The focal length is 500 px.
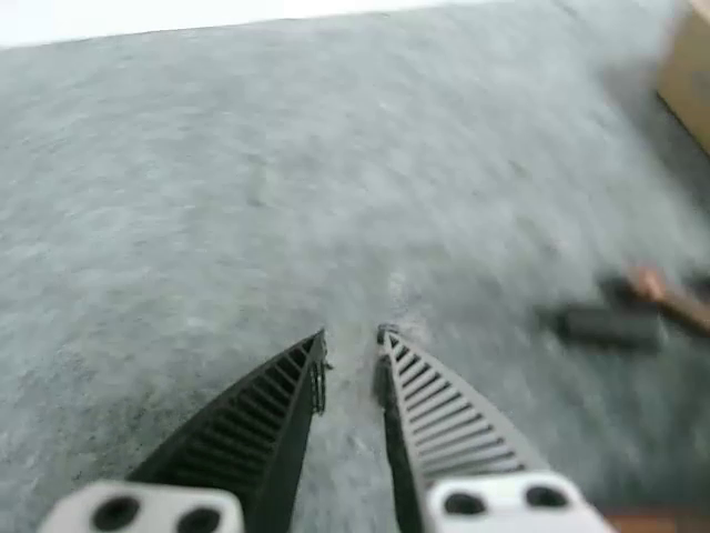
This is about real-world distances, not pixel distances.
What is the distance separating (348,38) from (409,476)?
1.165 ft

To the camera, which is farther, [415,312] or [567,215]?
[567,215]

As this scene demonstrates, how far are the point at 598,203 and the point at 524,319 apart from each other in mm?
77

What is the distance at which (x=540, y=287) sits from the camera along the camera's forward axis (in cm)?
21.1

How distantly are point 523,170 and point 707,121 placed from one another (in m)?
0.091

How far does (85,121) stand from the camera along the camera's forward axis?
1.149ft

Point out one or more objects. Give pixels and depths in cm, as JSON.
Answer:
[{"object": "bolt", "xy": [668, 298], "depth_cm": 19.1}, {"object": "sleeve", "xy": [608, 324], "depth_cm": 18.3}]

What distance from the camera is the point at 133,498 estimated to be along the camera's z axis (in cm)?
7.3

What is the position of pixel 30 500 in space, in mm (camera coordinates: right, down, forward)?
(-123, 88, 188)

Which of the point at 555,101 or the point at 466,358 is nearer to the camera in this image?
the point at 466,358

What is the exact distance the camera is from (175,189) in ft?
0.948

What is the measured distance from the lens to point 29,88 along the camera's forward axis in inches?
15.48

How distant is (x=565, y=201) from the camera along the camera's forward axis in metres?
0.241

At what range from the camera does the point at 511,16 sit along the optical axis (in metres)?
0.364

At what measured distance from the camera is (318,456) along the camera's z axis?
0.180 m

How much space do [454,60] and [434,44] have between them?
26 mm

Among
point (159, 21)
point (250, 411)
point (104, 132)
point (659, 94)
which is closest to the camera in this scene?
point (250, 411)

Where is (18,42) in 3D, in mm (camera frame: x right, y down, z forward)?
(-300, -200, 442)
